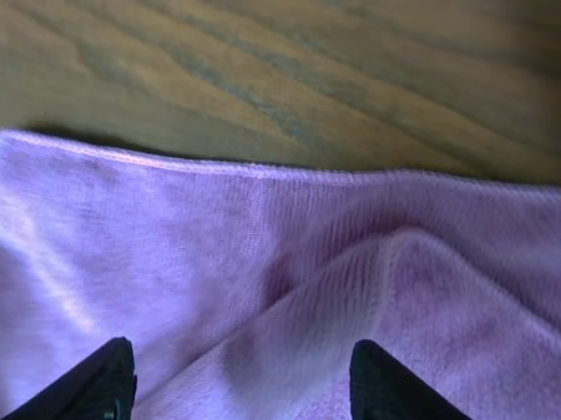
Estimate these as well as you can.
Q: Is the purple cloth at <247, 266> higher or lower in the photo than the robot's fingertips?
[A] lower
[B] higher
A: B
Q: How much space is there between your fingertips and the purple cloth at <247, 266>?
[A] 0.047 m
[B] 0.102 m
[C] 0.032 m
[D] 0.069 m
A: D
